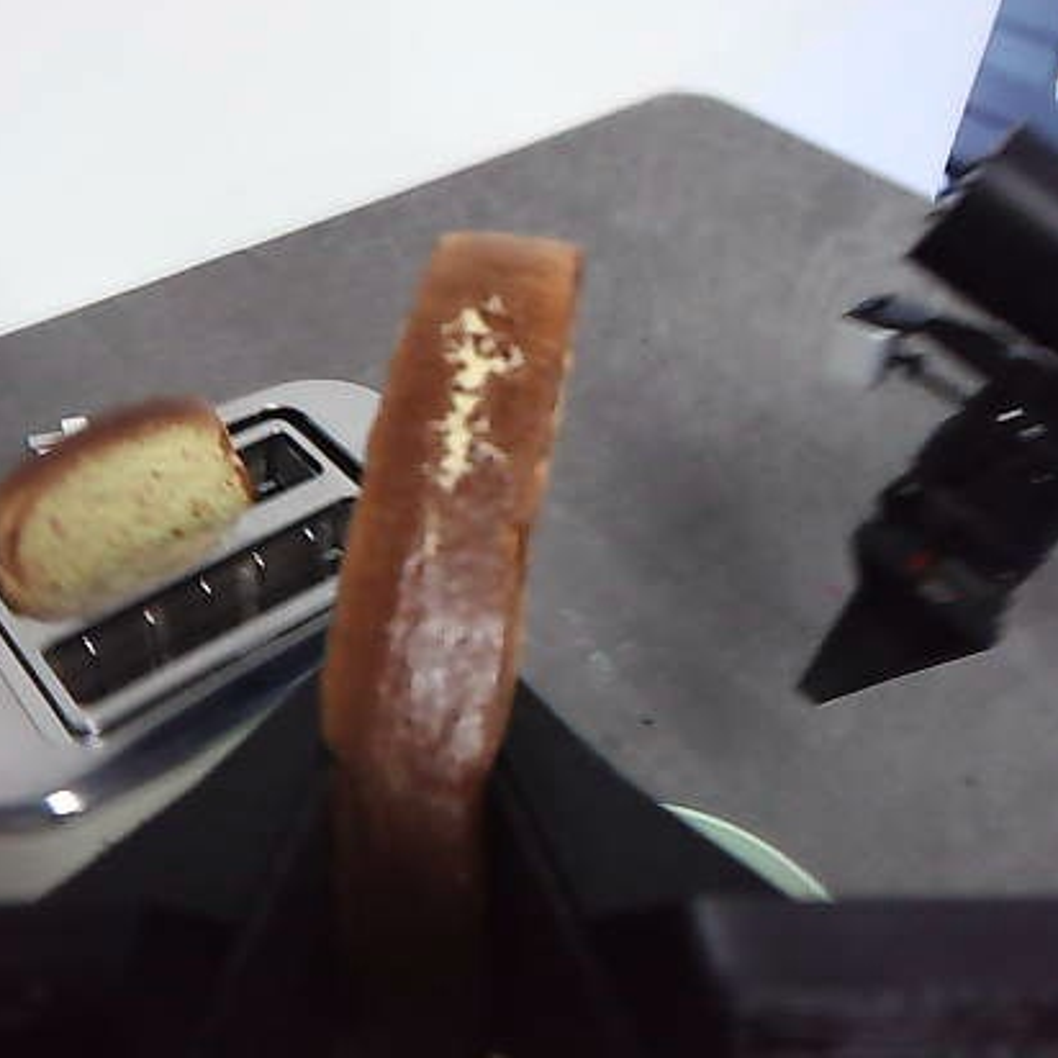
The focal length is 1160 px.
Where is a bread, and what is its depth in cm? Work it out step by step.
Pixel: (137, 494)
Endpoints: (74, 436), (147, 580)
Size in the image = √((147 - 74)² + (580 - 436)²) = 161 px
True size ≈ 6.6 cm
Distance = focal length × true size / size in the image = 1160 × 6.6 / 161 = 47.6 cm
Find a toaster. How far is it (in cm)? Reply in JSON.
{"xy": [34, 738], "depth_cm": 40.5}
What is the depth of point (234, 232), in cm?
94.4
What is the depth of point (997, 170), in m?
0.48
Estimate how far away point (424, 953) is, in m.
0.10
